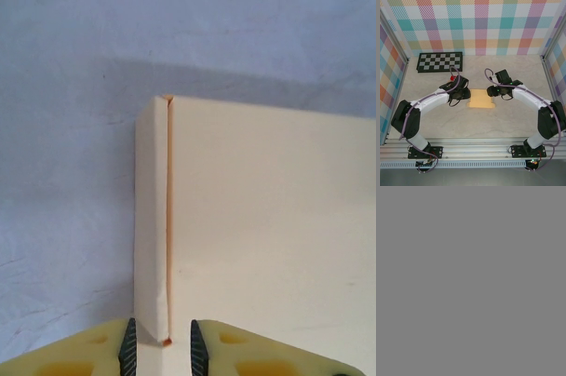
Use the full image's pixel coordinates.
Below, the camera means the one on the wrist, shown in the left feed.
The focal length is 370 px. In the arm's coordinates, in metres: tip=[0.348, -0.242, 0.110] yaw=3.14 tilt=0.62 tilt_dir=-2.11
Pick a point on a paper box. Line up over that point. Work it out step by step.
Paper box: pixel (287, 237)
Where the gripper would land: (97, 283)
Gap right in the image ≈ 0.079 m
Gap up in the image ≈ 0.022 m
Image right, in the arm's axes = (cos(yaw), sin(yaw)) = (cos(3.14), sin(3.14)) = (-1.000, 0.002)
Image up, in the arm's axes = (-sin(yaw), cos(yaw)) = (-0.002, -1.000)
Move = gap right · image right + gap up · image up = 0.079 · (-1.000, 0.002) + 0.022 · (-0.002, -1.000) = (-0.079, -0.022) m
Goal = tip + move = (0.348, -0.242) + (-0.079, -0.022) = (0.269, -0.264) m
Distance to move = √((-0.079)² + (-0.022)²) = 0.082 m
Already lined up (within 0.02 m)? 0.082 ≥ 0.02, so no
